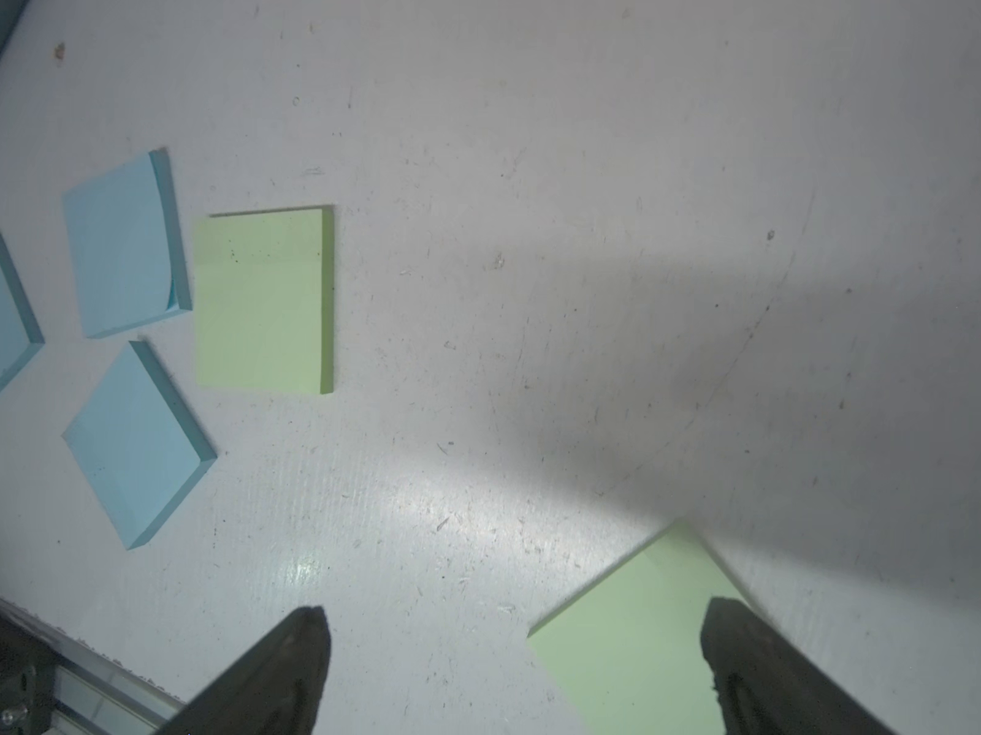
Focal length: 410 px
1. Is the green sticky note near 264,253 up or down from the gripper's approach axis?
It's up in the gripper's frame.
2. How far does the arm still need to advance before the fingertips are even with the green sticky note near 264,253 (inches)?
Around 5.4 in to go.
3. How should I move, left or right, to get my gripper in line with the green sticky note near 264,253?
Hmm, left.
